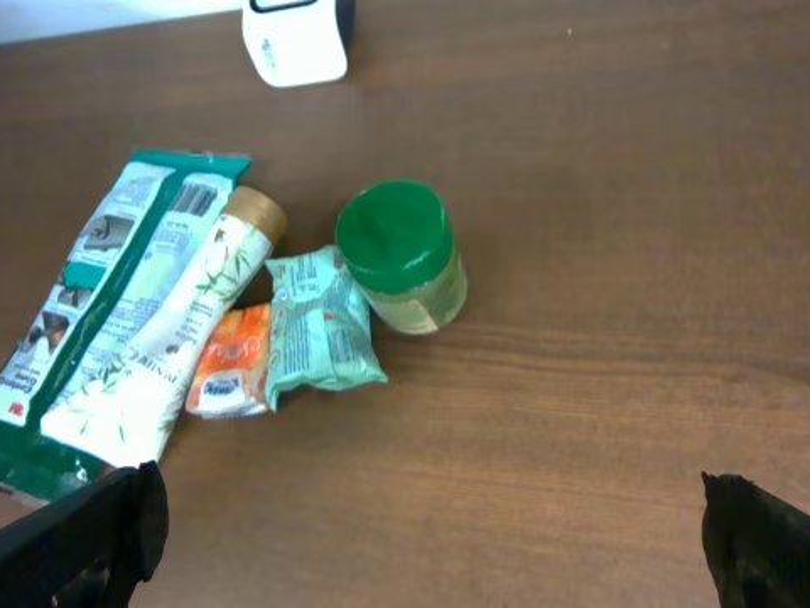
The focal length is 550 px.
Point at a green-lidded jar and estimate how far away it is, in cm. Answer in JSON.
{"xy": [395, 230], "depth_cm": 31.5}
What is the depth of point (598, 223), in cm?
38.7
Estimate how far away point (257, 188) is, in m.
0.479
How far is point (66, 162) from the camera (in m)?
0.558
